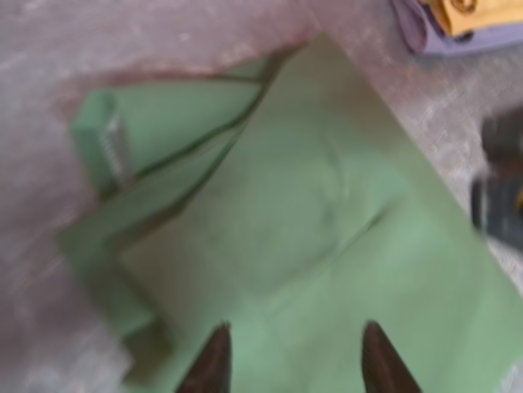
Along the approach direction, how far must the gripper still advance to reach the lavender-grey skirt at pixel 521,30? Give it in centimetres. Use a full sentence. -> The along-axis distance from the fingertips to the lavender-grey skirt at pixel 521,30 works out to 26.4 cm.
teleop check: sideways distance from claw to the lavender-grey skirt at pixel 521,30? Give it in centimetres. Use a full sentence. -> The side offset from the fingertips to the lavender-grey skirt at pixel 521,30 works out to 20.9 cm right.
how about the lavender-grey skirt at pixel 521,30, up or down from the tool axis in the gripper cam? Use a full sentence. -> In the wrist camera image, pointing straight at the lavender-grey skirt at pixel 521,30 requires the gripper to move up.
